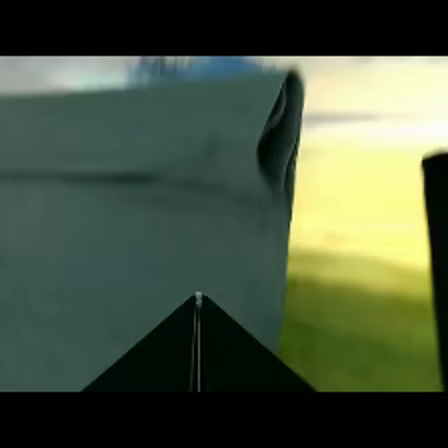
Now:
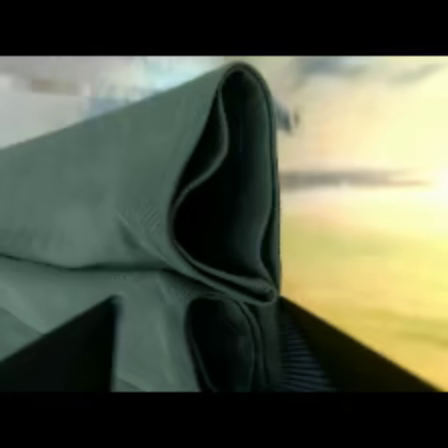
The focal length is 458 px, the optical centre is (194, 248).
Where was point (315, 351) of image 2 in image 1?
on the gripper
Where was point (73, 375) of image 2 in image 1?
on the gripper
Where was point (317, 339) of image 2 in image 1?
on the gripper
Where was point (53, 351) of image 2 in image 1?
on the gripper
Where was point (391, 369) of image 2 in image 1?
on the gripper
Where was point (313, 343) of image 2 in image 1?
on the gripper
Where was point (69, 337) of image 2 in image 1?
on the gripper
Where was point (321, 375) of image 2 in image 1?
on the gripper
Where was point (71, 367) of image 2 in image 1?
on the gripper
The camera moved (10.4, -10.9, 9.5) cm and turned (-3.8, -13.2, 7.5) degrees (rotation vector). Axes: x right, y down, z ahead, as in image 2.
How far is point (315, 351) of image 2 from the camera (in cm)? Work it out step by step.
Match in image 1: it moves with the camera, so can't triangulate
Estimated depth ≈ 15.2 cm
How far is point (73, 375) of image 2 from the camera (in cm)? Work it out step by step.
Match in image 1: it moves with the camera, so can't triangulate
Estimated depth ≈ 14.1 cm
